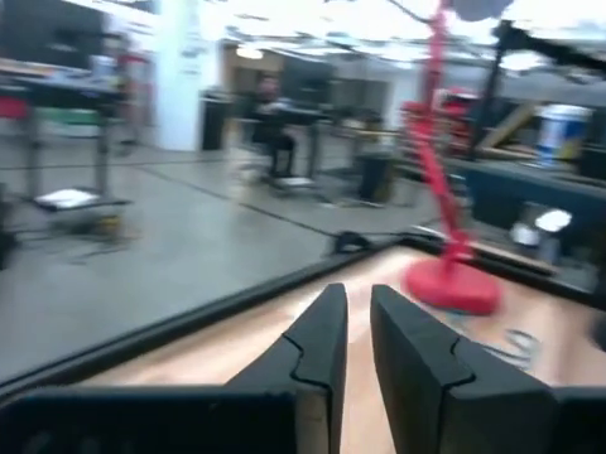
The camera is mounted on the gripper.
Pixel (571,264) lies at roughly 0.610 metres from the camera.
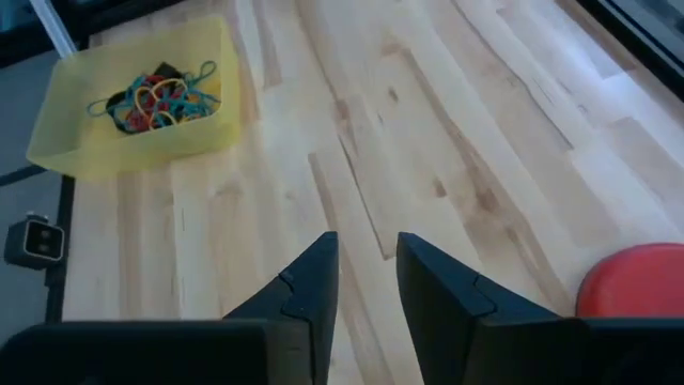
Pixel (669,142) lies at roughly 0.354 metres from the camera.
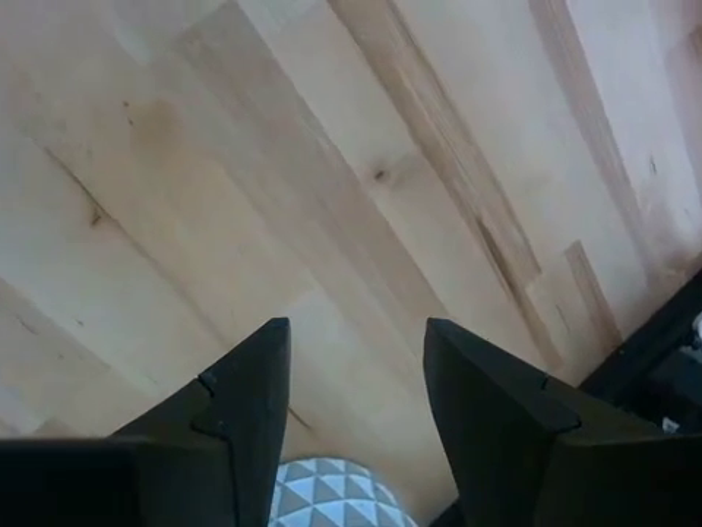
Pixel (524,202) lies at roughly 0.258 metres from the camera.
